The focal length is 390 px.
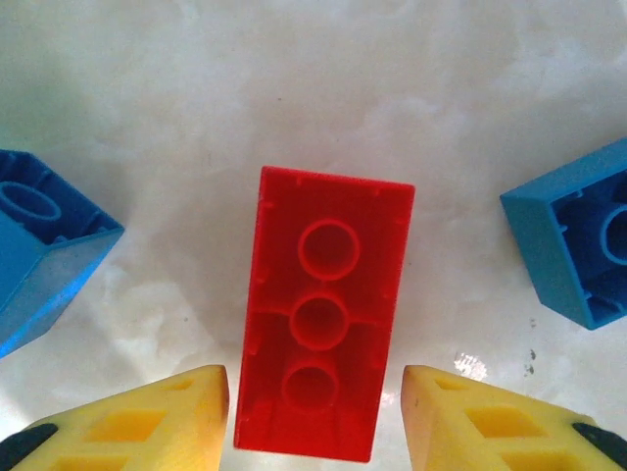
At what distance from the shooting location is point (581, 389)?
0.110 meters

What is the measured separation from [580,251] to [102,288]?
0.120 metres

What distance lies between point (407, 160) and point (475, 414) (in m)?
0.061

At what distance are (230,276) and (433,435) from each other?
0.203 feet

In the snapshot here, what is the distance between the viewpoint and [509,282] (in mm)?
105

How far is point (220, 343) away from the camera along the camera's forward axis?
0.108 meters

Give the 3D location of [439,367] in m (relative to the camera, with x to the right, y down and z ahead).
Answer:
(0.036, 0.036, 0.109)

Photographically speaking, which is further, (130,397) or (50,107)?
(50,107)

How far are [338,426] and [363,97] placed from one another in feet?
0.256

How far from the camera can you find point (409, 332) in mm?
107

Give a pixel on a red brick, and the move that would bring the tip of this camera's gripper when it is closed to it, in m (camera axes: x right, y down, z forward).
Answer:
(323, 314), offset (0.001, -0.020, -0.015)

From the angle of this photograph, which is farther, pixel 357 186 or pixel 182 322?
pixel 182 322

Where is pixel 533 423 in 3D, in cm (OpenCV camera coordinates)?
(3.8, 3.1, 6.5)

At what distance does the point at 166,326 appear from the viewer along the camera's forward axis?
0.350 ft

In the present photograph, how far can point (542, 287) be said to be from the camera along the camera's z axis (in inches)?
3.83

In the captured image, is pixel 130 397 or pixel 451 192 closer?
pixel 130 397

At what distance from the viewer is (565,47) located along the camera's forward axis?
97mm

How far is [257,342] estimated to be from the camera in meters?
0.079
